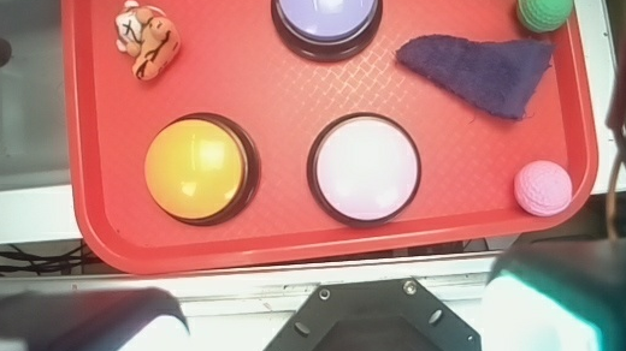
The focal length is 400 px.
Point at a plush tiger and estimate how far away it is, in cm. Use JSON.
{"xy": [148, 37], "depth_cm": 28.2}
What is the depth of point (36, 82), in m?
0.326
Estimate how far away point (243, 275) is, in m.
0.296
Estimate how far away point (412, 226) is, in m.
0.296
